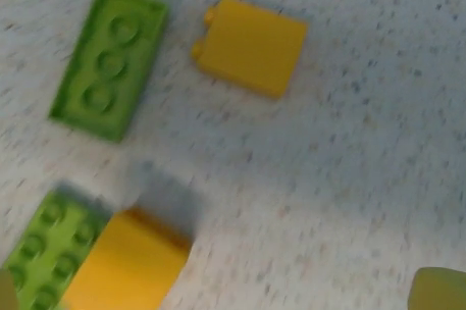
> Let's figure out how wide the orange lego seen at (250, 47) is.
3.8 centimetres
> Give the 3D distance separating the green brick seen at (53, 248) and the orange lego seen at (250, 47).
11.7 centimetres
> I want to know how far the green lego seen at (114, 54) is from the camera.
17.2 centimetres
